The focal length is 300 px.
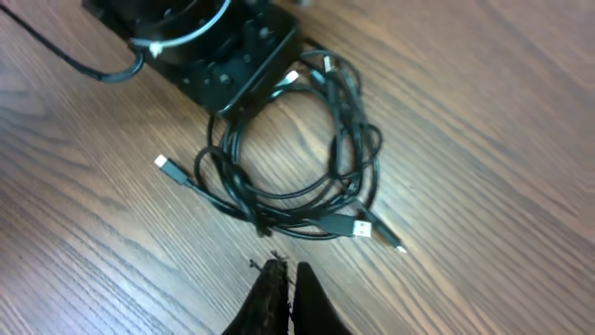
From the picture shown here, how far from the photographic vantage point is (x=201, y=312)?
25.1cm

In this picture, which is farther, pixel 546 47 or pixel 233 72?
pixel 546 47

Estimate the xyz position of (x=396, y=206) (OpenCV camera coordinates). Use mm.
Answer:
(88, 35, 261)

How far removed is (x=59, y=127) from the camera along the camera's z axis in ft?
0.895

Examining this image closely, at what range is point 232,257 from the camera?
0.257 metres

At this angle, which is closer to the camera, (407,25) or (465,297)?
(465,297)

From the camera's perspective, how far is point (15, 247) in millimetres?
259

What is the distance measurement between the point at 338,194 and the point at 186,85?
153 mm

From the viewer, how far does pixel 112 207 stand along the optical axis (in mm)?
263

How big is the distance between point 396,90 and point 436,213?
0.115 metres

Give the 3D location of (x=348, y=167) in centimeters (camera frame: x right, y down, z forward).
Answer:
(4.7, 0.2, 26.6)

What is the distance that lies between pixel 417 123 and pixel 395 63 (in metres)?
0.059

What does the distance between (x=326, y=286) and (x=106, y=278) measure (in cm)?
18.8

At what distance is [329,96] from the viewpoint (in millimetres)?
256

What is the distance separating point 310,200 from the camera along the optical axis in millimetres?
262

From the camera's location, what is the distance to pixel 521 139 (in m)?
0.268

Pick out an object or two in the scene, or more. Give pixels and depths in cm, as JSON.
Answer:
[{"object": "bench", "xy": [483, 111], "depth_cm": 27.1}]

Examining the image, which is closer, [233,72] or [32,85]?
[233,72]
